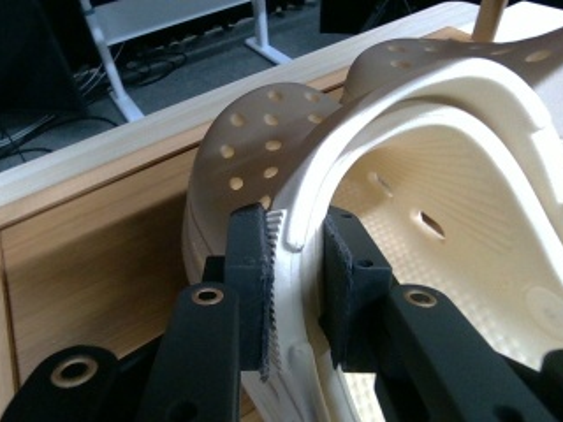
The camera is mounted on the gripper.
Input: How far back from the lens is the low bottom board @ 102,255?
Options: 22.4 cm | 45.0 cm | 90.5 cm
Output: 22.4 cm
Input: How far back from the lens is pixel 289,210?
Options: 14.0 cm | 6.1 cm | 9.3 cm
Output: 9.3 cm
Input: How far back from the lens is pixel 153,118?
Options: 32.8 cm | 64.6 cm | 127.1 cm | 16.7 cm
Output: 32.8 cm
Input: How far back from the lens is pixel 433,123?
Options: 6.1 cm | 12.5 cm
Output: 12.5 cm
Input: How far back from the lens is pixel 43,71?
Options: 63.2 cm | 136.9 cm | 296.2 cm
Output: 136.9 cm
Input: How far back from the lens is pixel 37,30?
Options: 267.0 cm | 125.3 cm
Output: 125.3 cm
